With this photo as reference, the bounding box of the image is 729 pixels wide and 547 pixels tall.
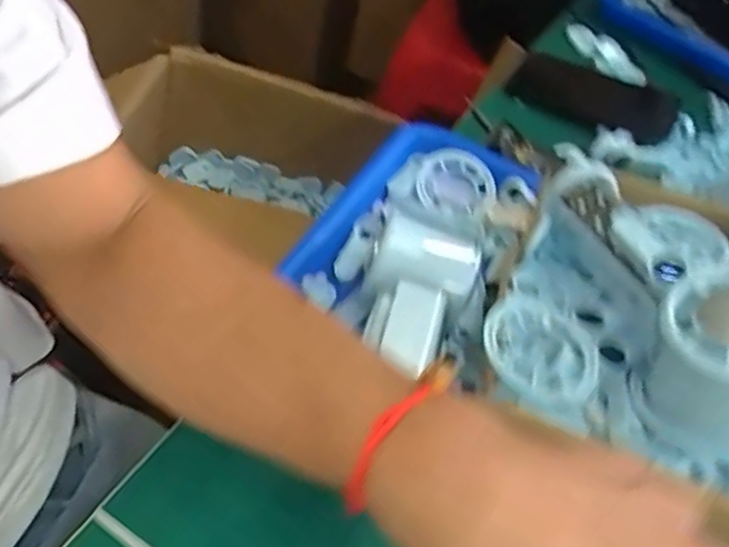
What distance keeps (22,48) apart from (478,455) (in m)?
0.199

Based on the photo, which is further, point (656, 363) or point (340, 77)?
point (340, 77)

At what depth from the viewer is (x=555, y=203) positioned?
367 millimetres

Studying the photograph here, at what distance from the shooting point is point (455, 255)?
14.28 inches

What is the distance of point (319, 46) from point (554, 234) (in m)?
1.223

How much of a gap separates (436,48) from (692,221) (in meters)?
0.932

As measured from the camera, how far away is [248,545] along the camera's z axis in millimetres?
300

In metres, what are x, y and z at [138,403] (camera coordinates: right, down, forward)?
(-0.169, 0.098, 0.480)

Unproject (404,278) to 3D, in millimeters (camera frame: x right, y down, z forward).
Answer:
(23, 3, 358)

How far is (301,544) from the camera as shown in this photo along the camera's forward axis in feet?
0.980

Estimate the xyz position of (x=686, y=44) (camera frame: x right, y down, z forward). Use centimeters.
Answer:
(31.6, -22.5, 62.9)

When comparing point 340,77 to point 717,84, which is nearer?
point 717,84

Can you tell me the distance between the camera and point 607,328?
0.334m

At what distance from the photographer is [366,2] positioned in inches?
54.94

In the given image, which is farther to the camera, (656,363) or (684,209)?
(684,209)

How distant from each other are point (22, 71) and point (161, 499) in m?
0.199

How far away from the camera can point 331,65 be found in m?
1.508

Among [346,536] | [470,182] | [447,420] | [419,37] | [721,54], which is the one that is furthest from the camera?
[419,37]

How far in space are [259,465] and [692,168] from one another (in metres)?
0.439

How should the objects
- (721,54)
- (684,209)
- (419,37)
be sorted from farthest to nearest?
(419,37), (721,54), (684,209)

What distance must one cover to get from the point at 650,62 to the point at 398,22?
2.546ft

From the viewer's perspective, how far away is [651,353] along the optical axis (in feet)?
1.036

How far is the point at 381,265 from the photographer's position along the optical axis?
14.64 inches
